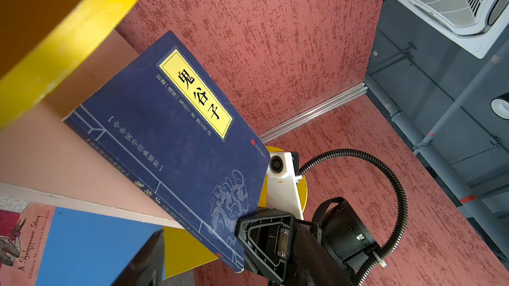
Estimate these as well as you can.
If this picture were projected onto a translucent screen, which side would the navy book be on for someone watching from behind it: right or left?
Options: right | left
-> right
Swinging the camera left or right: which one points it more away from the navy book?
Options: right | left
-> right
